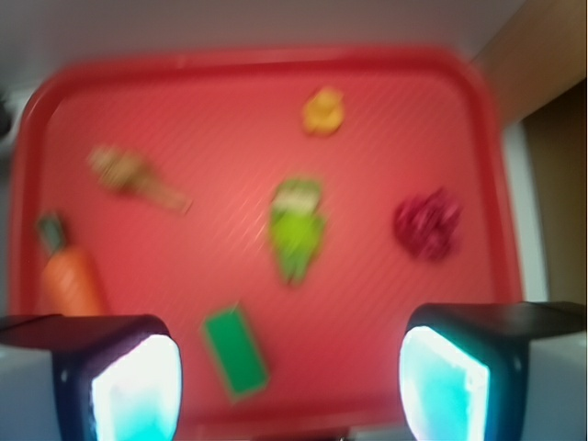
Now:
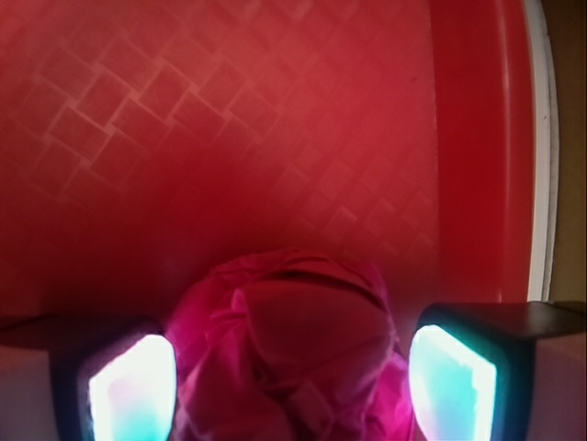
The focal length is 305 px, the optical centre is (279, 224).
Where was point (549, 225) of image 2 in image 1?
[535, 206]
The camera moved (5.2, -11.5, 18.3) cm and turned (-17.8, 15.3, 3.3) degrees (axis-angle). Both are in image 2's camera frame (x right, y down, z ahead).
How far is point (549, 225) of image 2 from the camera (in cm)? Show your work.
Match in image 1: (535, 206)
Lens distortion: too large to triangulate
Depth ≈ 10.7 cm
